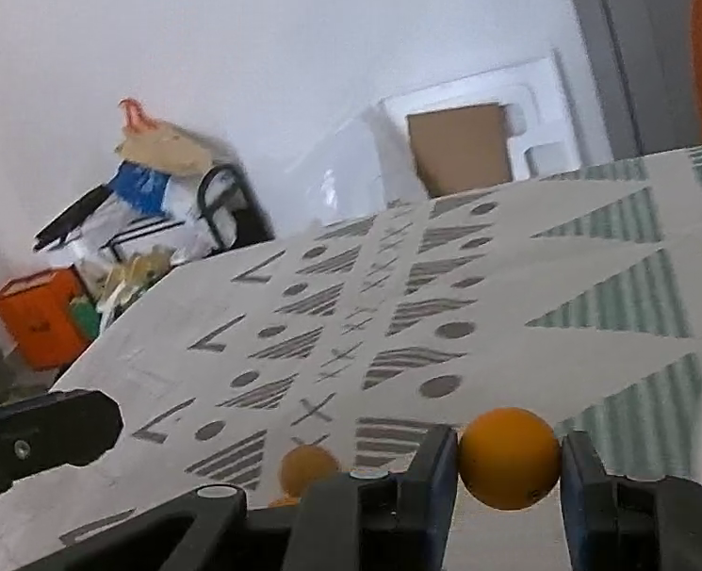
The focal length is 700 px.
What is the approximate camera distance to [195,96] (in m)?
1.93

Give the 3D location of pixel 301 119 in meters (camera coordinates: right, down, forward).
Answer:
(-0.144, -0.442, 1.860)

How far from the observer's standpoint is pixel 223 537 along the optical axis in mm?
84

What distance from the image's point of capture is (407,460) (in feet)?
0.93

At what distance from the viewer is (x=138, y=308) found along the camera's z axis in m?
0.57

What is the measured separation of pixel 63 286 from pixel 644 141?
1885mm

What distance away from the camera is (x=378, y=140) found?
1.66 m

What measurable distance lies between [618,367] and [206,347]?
272 mm

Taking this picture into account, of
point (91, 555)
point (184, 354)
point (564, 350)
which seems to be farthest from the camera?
point (184, 354)

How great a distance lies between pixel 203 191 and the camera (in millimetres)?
1854

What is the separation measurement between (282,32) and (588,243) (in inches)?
60.97

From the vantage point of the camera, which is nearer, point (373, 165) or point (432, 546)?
point (432, 546)

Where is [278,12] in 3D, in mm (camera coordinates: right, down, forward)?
(-210, -692, 1717)

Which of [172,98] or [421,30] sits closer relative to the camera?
[421,30]

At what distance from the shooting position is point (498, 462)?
123 mm

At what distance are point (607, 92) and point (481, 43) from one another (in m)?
0.33

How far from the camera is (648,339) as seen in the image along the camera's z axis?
0.912 ft

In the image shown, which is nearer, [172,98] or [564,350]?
[564,350]

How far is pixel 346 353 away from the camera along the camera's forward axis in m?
0.37

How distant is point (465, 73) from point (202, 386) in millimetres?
1412

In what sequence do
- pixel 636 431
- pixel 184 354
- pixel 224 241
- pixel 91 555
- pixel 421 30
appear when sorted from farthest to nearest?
pixel 224 241, pixel 421 30, pixel 184 354, pixel 636 431, pixel 91 555

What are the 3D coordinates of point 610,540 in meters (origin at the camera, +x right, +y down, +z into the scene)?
(0.034, 0.035, 0.087)

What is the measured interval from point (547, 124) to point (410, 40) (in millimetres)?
396
